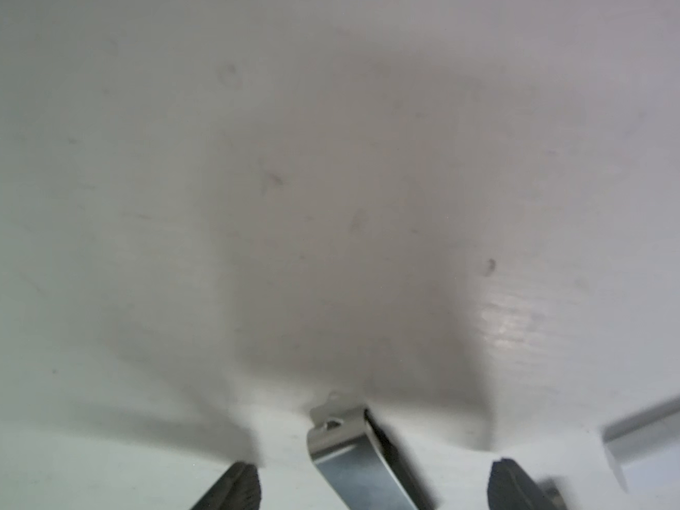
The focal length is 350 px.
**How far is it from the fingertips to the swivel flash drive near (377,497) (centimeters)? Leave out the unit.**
0.5

